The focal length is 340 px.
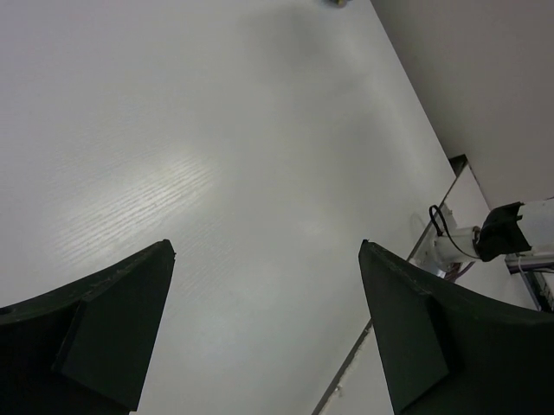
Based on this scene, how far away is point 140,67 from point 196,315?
27.8 centimetres

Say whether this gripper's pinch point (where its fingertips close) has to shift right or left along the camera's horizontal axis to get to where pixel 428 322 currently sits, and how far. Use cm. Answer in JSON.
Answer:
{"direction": "right", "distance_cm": 4.3}

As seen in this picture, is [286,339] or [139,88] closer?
[139,88]

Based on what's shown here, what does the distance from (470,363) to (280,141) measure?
0.44 metres

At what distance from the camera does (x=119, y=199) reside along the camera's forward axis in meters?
0.33

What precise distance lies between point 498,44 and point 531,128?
0.661 feet

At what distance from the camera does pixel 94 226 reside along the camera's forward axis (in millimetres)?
313

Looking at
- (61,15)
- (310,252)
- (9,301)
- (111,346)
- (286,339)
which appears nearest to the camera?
(111,346)

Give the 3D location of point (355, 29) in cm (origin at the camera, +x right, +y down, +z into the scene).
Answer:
(15.1, -35.8, 67.6)

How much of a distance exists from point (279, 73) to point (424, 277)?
47.0 centimetres

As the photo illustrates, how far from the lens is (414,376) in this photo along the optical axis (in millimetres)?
92

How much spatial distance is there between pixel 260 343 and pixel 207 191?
0.19 metres

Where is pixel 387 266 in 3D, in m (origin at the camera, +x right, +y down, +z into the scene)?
(0.036, 0.020, 0.114)

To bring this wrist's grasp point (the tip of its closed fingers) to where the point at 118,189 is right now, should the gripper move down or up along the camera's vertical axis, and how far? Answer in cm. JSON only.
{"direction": "up", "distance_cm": 3.6}

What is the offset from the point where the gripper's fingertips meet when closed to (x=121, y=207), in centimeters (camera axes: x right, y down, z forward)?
(-14.9, -1.8, 18.2)

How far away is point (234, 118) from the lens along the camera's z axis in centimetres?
44.0

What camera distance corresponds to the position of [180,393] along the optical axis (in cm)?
32.8

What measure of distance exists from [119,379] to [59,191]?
259mm

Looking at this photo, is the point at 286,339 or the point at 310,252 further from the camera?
the point at 310,252

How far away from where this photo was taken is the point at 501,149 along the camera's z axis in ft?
2.66

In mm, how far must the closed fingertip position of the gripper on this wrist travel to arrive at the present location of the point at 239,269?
257

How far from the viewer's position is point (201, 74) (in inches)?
16.64

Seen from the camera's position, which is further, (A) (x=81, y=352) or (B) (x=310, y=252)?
(B) (x=310, y=252)

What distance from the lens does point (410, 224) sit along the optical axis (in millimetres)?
649

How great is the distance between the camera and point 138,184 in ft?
1.13

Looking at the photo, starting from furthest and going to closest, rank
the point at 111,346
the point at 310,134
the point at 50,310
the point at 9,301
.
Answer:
the point at 310,134 > the point at 9,301 > the point at 111,346 > the point at 50,310

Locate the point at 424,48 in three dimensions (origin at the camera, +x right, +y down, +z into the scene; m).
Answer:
(0.341, -0.376, 0.794)
